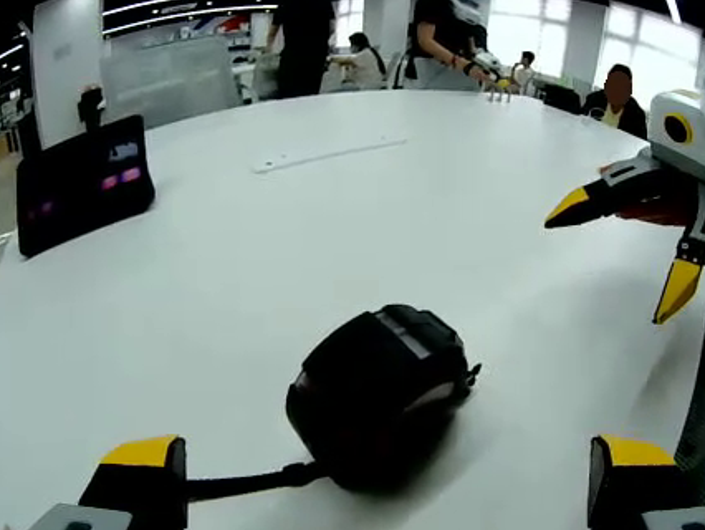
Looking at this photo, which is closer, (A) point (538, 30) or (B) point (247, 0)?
(A) point (538, 30)

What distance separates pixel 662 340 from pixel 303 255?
357 mm

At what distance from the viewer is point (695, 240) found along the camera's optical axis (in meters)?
0.164

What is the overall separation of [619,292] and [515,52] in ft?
21.951

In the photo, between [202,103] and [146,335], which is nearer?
[146,335]

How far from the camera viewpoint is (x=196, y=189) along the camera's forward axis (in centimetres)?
46.4

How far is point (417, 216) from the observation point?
0.396 meters

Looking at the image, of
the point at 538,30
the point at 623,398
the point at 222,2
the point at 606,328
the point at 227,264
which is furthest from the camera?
the point at 222,2

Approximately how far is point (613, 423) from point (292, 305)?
0.259 meters

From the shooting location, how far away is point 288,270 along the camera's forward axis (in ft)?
1.022

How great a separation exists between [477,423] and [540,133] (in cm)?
93.2

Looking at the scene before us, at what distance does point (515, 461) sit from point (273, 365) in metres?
0.167

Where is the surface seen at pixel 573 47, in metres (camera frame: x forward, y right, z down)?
(4.101, 3.488, -3.716)

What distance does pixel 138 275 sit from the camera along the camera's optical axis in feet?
1.006

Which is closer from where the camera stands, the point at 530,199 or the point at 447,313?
the point at 447,313

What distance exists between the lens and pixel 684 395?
0.569 feet

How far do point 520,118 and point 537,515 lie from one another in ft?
3.829

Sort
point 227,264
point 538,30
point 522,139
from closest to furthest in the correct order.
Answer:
point 227,264, point 522,139, point 538,30

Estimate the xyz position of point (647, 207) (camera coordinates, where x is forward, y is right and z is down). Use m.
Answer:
(0.214, 0.245, -0.052)

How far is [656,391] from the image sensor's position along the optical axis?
184 millimetres

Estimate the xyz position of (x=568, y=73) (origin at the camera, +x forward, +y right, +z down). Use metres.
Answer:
(4.382, 3.467, -3.290)

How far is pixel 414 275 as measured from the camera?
0.305 m

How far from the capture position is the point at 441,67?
1.343m
